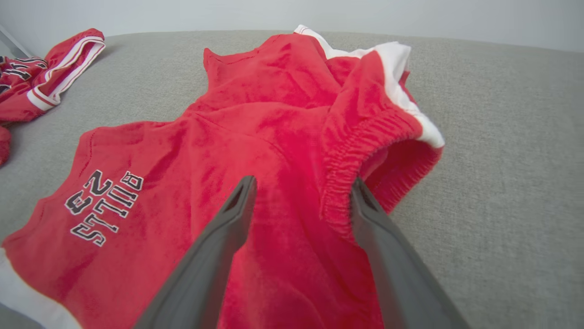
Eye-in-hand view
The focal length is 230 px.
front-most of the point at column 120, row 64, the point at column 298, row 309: the point at column 298, row 309
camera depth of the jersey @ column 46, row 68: 29.6 cm
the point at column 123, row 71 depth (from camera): 28.1 cm
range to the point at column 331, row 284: 11.3 cm
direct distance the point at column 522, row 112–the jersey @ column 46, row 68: 54.9 cm
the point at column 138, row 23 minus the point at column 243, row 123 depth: 36.4 cm
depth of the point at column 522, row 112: 16.6 cm
